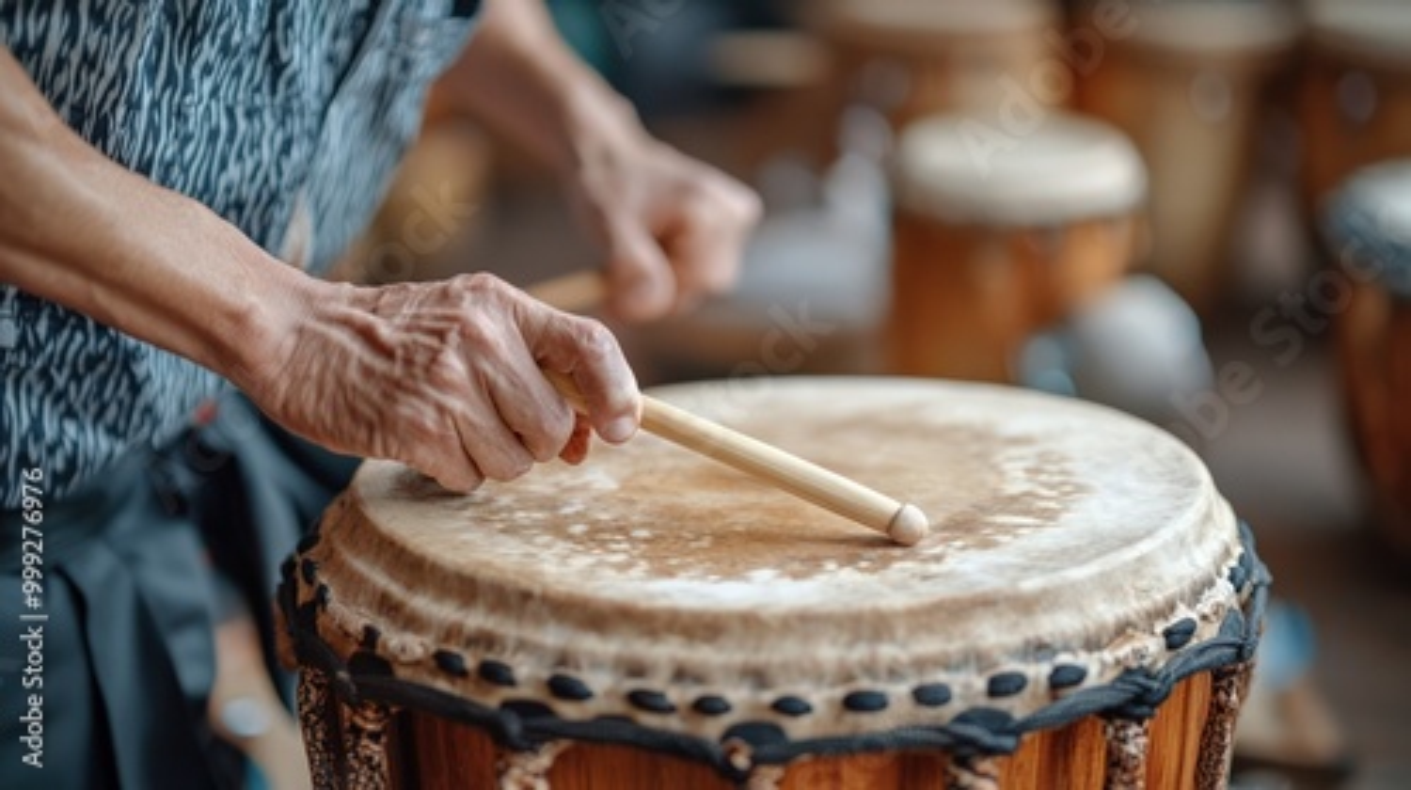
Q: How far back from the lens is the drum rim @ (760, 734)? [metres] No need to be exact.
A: 0.97 metres
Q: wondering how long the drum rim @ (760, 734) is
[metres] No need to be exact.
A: 0.32 metres
